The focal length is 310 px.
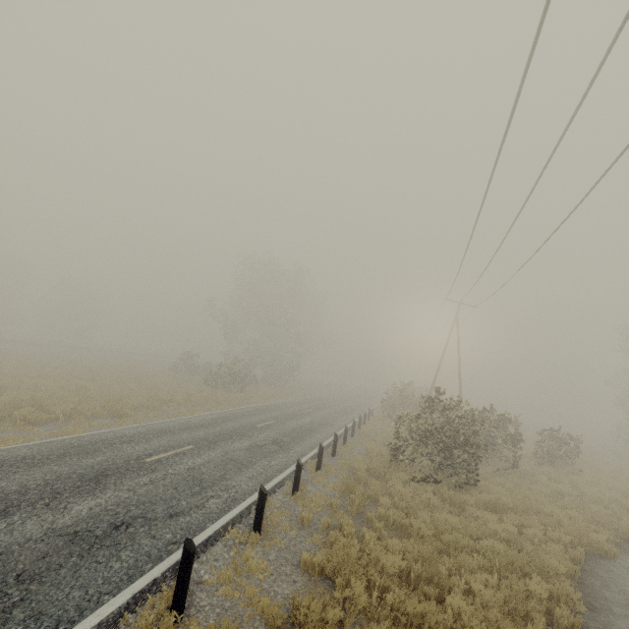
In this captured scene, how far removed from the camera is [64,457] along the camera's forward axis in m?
8.93

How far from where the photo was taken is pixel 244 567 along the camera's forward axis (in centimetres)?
590

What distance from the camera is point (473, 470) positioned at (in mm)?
11727

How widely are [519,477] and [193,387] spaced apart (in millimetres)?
22649

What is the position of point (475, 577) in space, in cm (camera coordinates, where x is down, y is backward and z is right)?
(555, -664, 339)

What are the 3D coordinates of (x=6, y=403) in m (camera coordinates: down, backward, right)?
(3.64, -12.87, -12.61)

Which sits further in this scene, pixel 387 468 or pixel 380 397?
pixel 380 397

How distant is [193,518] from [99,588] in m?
2.38

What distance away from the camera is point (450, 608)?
548 centimetres

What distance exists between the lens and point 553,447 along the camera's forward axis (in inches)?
733

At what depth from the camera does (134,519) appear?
655 centimetres

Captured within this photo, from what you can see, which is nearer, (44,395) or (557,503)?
(557,503)

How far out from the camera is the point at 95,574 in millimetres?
4969

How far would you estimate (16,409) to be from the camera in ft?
42.4

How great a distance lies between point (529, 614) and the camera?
6047mm

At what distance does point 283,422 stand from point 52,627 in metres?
15.0

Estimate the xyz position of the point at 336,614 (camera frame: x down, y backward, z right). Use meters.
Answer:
(4.62, -4.84, 0.34)

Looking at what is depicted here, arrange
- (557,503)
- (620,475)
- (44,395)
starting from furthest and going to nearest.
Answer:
1. (620,475)
2. (44,395)
3. (557,503)

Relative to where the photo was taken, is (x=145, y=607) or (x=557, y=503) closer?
(x=145, y=607)

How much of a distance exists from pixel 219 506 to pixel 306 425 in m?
11.6

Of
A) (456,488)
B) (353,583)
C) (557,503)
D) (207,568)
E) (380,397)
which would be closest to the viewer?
(353,583)
